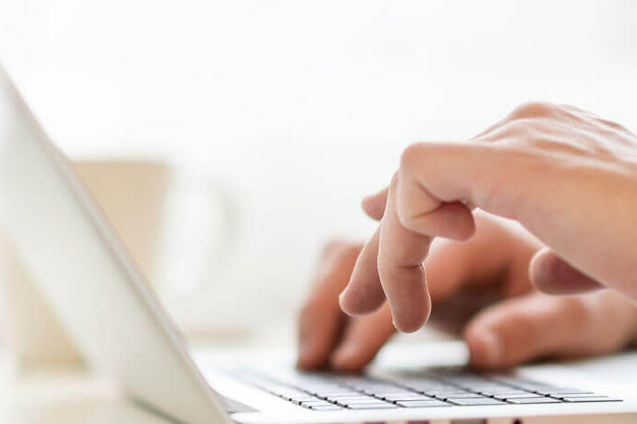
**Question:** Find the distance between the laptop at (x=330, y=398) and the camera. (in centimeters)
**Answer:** 66.1cm

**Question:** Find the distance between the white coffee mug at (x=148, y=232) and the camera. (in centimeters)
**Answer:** 102.2cm

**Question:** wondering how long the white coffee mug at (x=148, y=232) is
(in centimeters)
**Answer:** 15.3cm

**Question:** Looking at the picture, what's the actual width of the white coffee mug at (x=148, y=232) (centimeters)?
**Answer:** 10.3cm

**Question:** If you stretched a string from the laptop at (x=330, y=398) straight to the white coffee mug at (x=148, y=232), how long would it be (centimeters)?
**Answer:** 39.1cm

